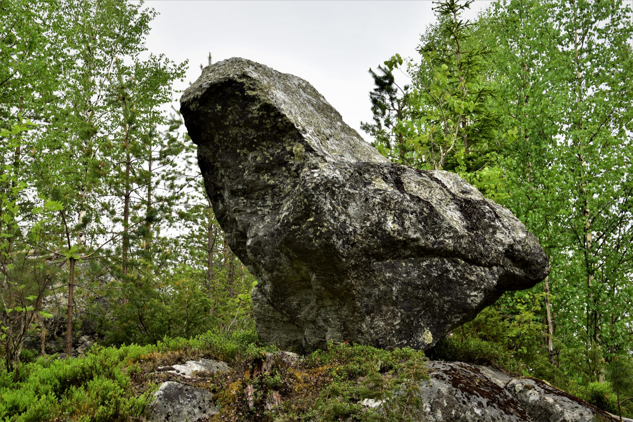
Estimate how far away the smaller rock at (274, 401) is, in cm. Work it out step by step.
Endpoints: (273, 390), (273, 409)
Actual size ≈ 13.6 cm
Size in pixels = 409 - 390 = 19 px
Focal length ≈ 1000 px
Depth = focal length · actual size / size in pixels = 1000 · 13.6 / 19 = 715.8 cm
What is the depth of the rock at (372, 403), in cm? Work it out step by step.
Endpoints: (359, 402), (384, 402)
Actual size ≈ 17.5 cm
Size in pixels = 384 - 359 = 25 px
Depth = focal length · actual size / size in pixels = 1000 · 17.5 / 25 = 700.0 cm
